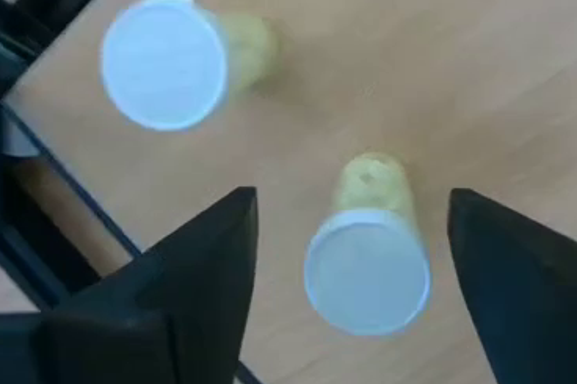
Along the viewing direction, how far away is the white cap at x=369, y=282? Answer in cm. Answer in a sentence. The depth is 10.3 cm.
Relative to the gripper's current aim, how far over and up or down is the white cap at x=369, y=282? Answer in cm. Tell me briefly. Just 0.2 cm right and 1.1 cm down.
